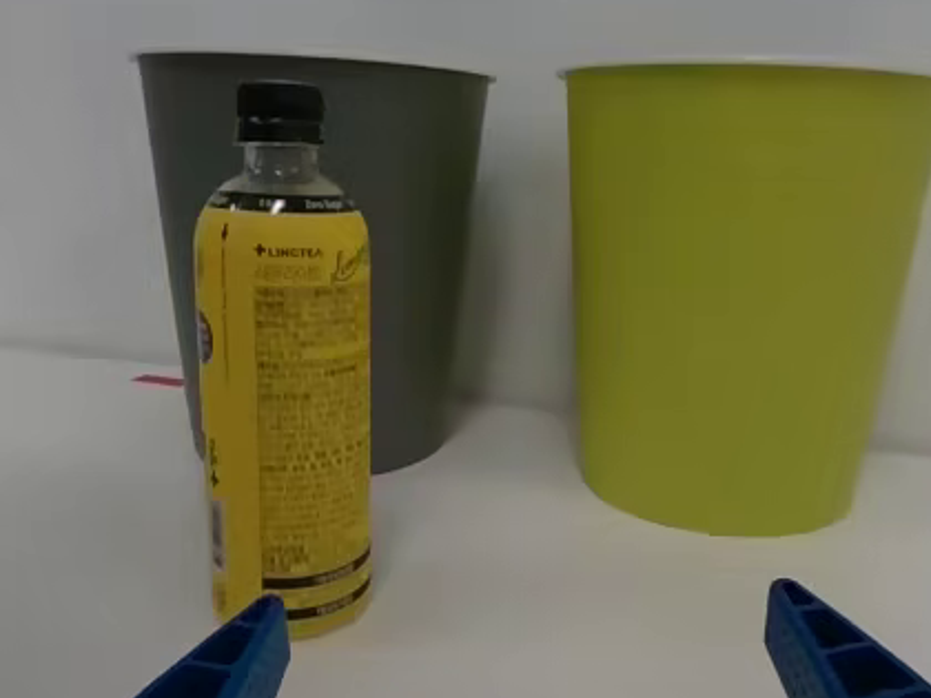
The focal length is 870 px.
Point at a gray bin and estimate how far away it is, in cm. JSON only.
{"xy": [411, 154], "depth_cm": 45.1}
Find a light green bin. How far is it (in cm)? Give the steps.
Position in the image: (741, 282)
Edges: (758, 63), (758, 535)
Span in the image = 535 - 63 = 472 px
Real span ~ 22.8 cm
Depth = focal length * real span / span in the image = 870 * 22.8 / 472 = 42.0 cm
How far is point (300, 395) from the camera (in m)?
0.307
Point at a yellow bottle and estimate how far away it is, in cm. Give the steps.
Position in the image: (282, 278)
Edges: (200, 358), (369, 358)
Span in the image = 369 - 200 = 169 px
Real span ~ 6.0 cm
Depth = focal length * real span / span in the image = 870 * 6.0 / 169 = 30.9 cm
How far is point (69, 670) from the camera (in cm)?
31.1
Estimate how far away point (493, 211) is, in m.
0.613
